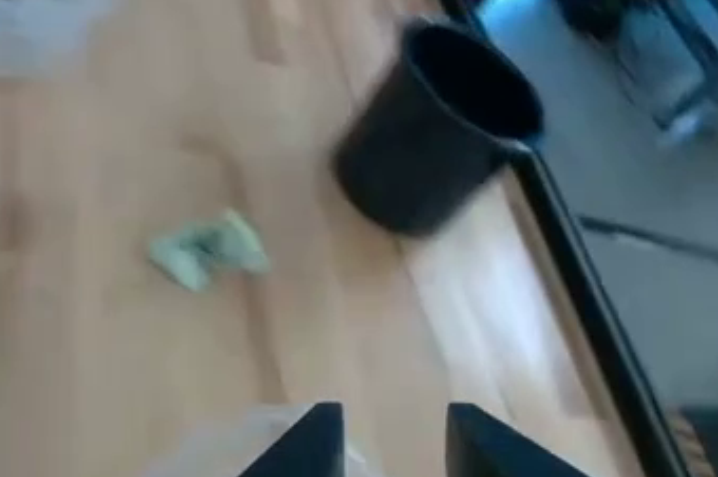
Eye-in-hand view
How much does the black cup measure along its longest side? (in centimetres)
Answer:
12 centimeters.
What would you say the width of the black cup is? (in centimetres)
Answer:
8 centimeters.
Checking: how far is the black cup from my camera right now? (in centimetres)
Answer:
36 centimeters.
